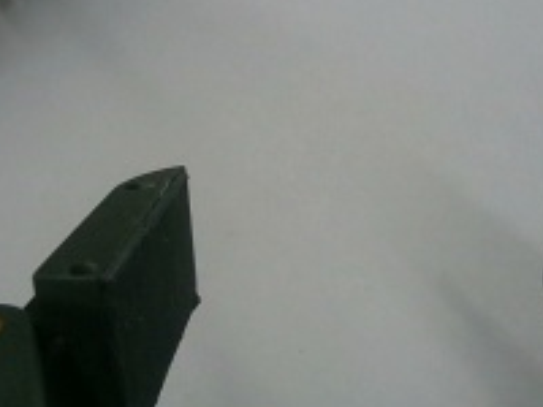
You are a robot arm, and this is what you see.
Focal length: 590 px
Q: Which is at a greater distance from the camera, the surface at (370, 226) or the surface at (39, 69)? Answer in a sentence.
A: It's the surface at (39, 69).
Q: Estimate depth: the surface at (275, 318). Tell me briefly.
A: Roughly 18 centimetres.
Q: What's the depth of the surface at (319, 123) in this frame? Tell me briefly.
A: 22 centimetres or so.
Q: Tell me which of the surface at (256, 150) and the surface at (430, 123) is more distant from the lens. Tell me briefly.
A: The surface at (256, 150).
